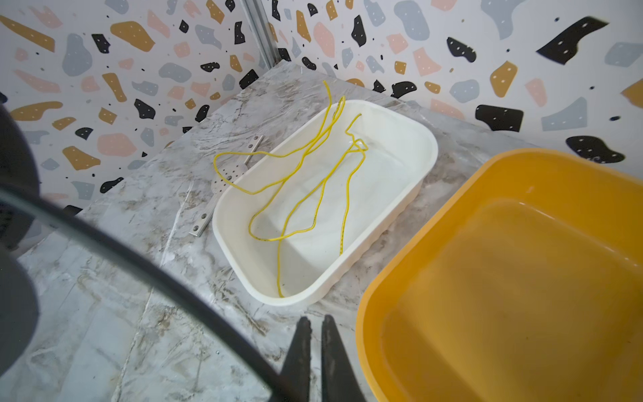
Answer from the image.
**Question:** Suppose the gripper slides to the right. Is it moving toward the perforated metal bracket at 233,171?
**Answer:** No

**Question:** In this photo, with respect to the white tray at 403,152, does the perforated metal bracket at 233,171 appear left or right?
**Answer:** Left

